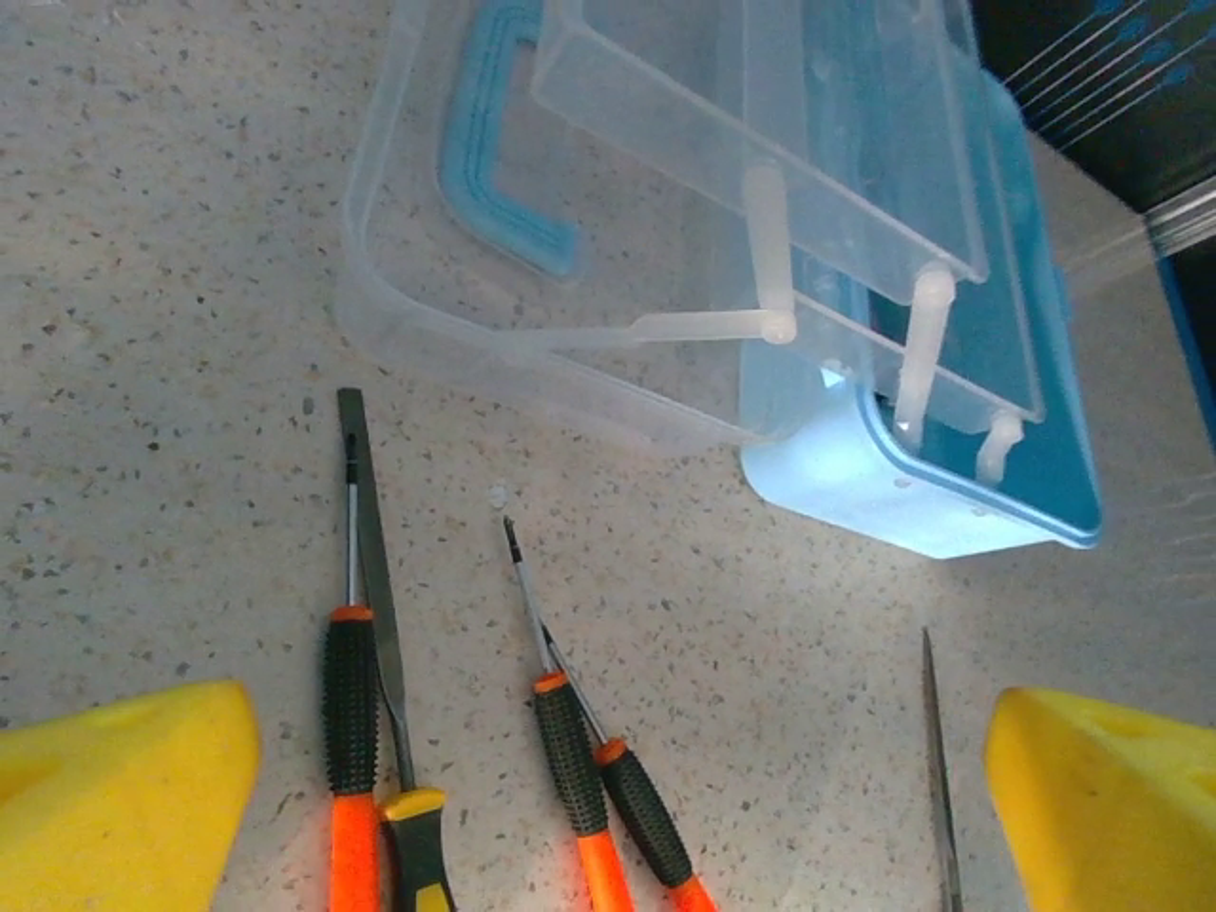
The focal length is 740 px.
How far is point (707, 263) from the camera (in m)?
0.333
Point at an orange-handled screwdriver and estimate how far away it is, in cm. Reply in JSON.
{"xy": [555, 702], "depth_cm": 21.7}
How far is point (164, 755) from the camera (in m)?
0.077
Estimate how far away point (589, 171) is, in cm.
31.0
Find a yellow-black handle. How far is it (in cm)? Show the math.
Location: (411, 827)
Edges: (391, 854), (442, 849)
Size in the image = √((442 − 391)² + (854 − 849)²) = 51 px
Real size ≈ 1.3 cm
Distance from the camera = focal length × real size ÷ size in the image = 740 × 1.3 ÷ 51 = 18.9 cm
